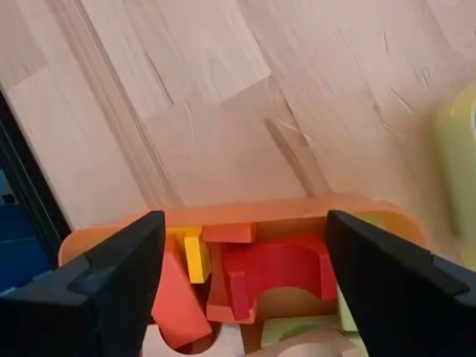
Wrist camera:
1. How distant is the orange tray located at (x=230, y=220) from the gripper fingertips? (in centimeters) Round it.
Around 8 centimeters to the orange tray located at (x=230, y=220).
